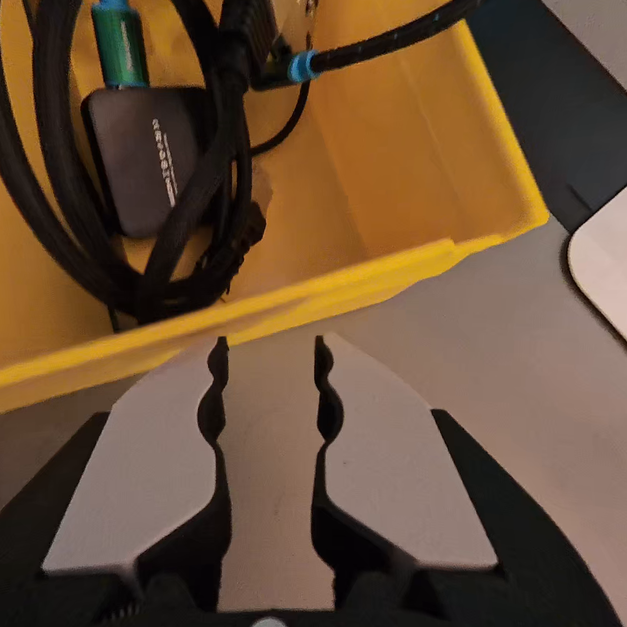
Prompt: Depth of pixel (x=276, y=239) minus depth of pixel (x=432, y=424)? Roughly is fine.
Response: Pixel (x=276, y=239) is 14 centimeters farther back.

Prompt: How do pixel (x=466, y=80) and pixel (x=544, y=99) compare, which is closer to the camera?
Response: Pixel (x=466, y=80), it seems.

Prompt: nearer the camera? pixel (x=579, y=128) or pixel (x=104, y=588)
Response: pixel (x=104, y=588)

